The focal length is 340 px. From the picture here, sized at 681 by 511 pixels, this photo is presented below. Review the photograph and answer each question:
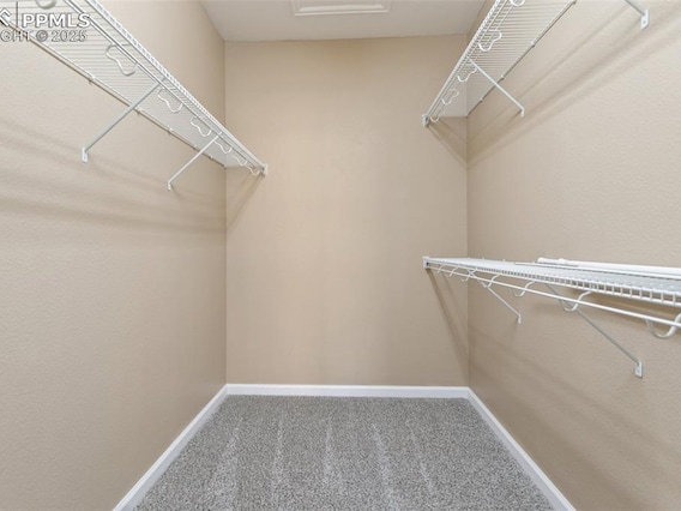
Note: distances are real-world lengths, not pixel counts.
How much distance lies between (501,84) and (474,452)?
186 centimetres

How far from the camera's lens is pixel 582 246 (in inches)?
47.4

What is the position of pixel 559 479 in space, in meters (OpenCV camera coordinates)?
(0.84, 0.86, 1.37)

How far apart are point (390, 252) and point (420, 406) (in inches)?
39.7

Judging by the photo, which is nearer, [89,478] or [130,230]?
[89,478]

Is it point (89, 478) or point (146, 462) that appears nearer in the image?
point (89, 478)

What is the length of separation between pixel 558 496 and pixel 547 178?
4.04ft

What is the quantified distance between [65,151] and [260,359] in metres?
1.76

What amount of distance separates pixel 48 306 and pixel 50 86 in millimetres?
608

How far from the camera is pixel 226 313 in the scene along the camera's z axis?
7.78ft

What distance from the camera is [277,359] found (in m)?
2.37

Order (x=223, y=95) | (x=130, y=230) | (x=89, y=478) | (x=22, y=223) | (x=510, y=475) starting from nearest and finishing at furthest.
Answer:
1. (x=22, y=223)
2. (x=89, y=478)
3. (x=130, y=230)
4. (x=510, y=475)
5. (x=223, y=95)

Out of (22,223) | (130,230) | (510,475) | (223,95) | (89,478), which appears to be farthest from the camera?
(223,95)

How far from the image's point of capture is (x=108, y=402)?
1144mm

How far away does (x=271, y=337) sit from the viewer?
2.38 m

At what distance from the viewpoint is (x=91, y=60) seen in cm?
101

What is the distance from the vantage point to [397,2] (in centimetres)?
204

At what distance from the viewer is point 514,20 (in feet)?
4.79

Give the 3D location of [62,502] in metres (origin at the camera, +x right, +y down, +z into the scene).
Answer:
(-0.79, 0.70, 0.94)

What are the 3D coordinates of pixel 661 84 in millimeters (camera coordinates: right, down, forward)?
(812, -434, 915)

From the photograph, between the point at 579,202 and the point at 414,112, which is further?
the point at 414,112

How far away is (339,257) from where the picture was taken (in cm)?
237

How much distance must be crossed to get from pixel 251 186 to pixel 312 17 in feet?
3.68
